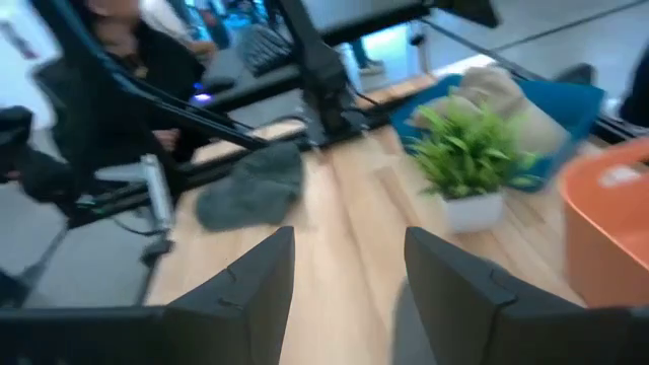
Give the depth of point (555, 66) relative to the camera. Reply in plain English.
About 241.7 centimetres from the camera.

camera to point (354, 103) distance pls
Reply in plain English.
About 72.5 centimetres from the camera.

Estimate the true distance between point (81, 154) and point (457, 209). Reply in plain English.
~77.7 centimetres

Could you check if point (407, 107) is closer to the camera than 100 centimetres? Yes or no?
yes

